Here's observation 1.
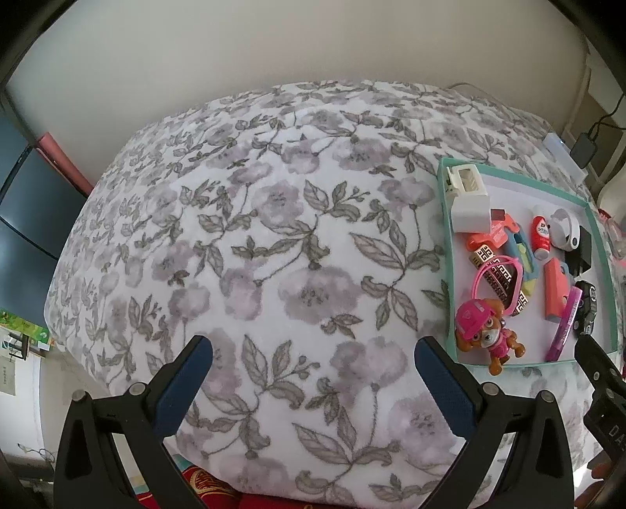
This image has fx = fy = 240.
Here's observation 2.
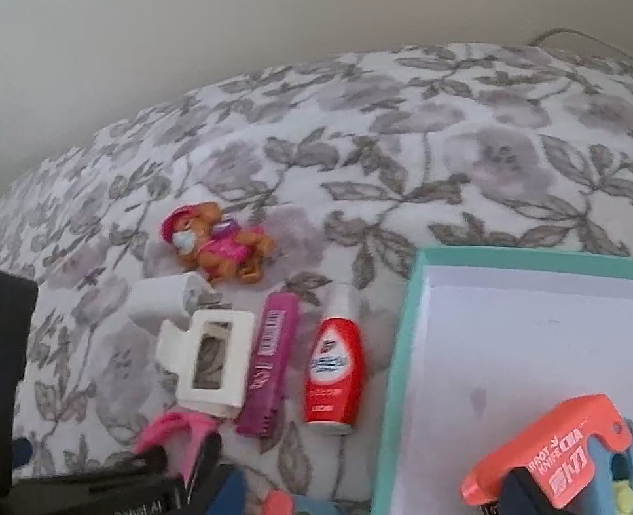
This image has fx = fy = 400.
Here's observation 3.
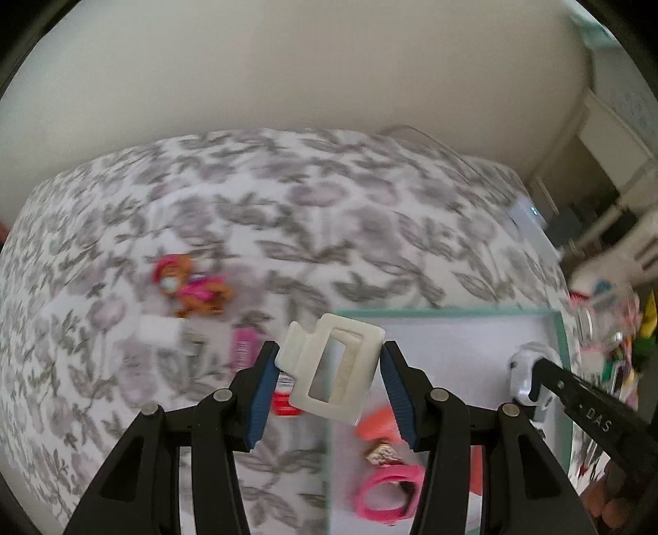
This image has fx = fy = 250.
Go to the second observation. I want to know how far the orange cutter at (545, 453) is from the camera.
0.113 m

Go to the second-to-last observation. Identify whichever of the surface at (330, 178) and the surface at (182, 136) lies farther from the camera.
the surface at (182, 136)

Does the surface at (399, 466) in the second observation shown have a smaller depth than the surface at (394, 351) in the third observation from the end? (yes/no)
yes

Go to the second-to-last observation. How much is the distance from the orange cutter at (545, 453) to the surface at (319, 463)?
0.104 m

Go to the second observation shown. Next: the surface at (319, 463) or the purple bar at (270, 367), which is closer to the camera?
the surface at (319, 463)

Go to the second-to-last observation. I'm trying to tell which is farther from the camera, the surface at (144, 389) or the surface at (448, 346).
the surface at (144, 389)

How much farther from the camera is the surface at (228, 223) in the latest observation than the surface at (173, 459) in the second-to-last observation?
0.076 m

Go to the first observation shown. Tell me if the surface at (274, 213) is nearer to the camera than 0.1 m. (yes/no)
no

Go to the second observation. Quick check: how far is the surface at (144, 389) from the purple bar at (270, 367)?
0.097 m

